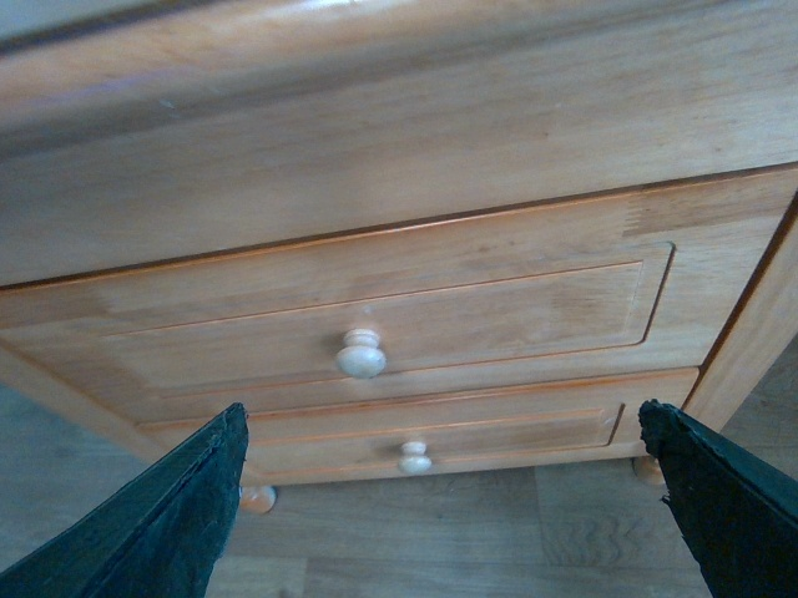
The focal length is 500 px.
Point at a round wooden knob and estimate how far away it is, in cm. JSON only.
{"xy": [362, 360], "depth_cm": 23.9}
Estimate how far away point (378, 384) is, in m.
0.294
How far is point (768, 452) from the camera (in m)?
0.485
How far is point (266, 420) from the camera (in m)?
0.331
